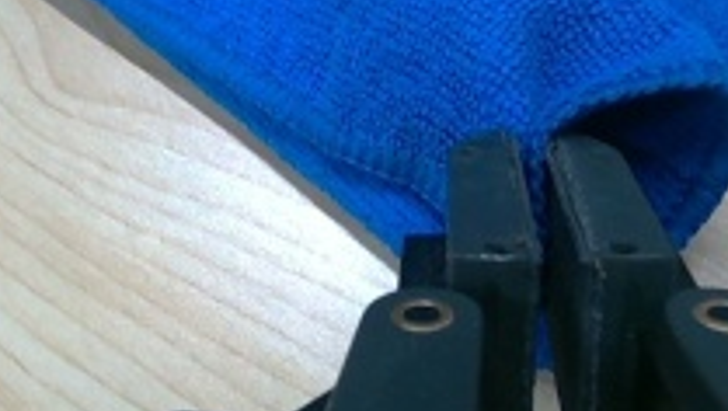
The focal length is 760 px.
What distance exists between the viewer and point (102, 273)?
0.153 m

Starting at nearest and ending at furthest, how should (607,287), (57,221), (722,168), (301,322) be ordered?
1. (607,287)
2. (722,168)
3. (301,322)
4. (57,221)

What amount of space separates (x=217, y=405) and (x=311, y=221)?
0.118 feet

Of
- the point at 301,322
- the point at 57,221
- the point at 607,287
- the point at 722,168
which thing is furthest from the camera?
the point at 57,221

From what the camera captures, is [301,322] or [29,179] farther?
[29,179]

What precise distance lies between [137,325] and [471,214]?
0.278 ft

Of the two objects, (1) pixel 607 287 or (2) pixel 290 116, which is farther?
(2) pixel 290 116

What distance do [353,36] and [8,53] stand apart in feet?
0.302

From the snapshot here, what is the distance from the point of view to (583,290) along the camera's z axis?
2.92 inches

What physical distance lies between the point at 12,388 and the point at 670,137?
0.123 meters

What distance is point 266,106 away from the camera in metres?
0.148

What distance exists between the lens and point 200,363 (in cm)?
14.0

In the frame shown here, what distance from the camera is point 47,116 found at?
0.175 metres

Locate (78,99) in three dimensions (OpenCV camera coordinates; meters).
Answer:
(-0.063, -0.024, 0.176)

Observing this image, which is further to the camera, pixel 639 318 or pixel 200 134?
pixel 200 134

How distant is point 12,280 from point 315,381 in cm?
6.6

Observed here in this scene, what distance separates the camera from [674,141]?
115 millimetres

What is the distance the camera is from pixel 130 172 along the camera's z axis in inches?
6.41

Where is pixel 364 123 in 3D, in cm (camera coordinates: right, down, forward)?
(0.0, -1.4, 13.2)

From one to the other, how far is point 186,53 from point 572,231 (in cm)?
11.2

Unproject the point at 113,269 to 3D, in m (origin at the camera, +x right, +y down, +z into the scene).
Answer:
(-0.047, 0.012, 0.153)

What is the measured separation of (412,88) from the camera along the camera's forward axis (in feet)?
0.426

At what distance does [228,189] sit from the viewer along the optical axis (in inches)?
6.12
